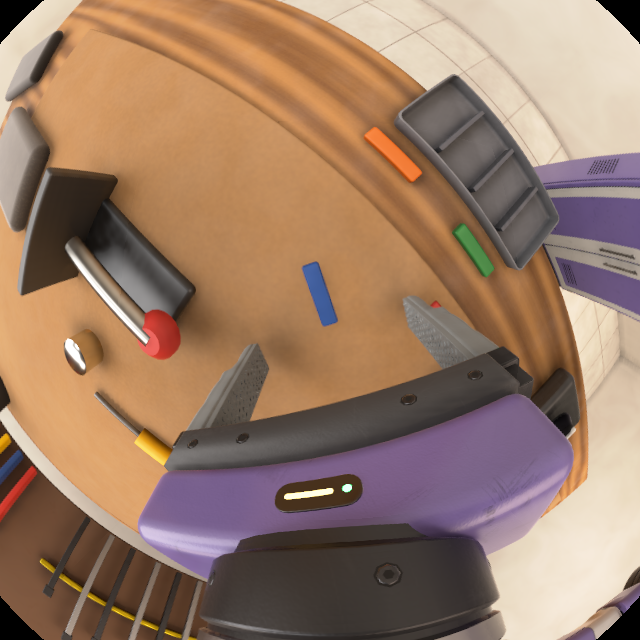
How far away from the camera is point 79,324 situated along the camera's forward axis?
204 millimetres

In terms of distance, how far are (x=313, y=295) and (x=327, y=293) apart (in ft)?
0.03

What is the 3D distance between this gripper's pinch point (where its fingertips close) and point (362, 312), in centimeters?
3.0

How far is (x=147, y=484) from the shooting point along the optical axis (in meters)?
0.30

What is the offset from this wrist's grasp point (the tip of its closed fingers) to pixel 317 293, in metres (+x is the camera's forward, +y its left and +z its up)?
(0.003, 0.011, 0.031)

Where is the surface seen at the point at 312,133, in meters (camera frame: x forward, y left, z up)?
(0.155, 0.006, 0.139)

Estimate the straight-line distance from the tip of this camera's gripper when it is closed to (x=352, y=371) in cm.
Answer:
4.6

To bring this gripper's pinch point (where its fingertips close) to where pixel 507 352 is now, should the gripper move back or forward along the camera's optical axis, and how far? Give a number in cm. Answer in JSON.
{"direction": "back", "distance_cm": 10.9}

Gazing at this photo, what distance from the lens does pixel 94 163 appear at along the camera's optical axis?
5.77 inches

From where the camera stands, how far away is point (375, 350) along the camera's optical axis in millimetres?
205

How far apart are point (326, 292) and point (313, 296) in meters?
0.01

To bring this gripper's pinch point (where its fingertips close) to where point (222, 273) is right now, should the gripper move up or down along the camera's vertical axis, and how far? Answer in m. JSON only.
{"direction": "up", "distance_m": 0.048}

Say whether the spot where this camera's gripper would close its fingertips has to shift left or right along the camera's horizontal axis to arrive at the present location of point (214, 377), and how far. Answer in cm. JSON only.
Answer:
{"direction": "left", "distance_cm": 10.7}

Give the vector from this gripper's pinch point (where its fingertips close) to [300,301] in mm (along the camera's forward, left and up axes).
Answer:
(7, 24, 25)

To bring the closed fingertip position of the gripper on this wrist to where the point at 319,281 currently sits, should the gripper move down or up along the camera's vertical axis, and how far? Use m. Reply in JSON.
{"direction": "up", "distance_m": 0.040}

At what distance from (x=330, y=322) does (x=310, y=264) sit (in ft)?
0.15

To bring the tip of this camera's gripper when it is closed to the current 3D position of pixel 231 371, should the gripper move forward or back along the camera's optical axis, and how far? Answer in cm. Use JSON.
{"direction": "back", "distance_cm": 3.6}

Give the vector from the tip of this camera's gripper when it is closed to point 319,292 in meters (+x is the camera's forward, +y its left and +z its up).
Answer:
(0.003, 0.010, 0.032)

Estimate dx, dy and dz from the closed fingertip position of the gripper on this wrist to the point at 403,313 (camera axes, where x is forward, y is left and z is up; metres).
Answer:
(0.009, -0.056, 0.017)

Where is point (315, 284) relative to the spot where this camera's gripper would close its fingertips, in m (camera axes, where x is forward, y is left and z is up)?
(0.001, 0.013, 0.038)
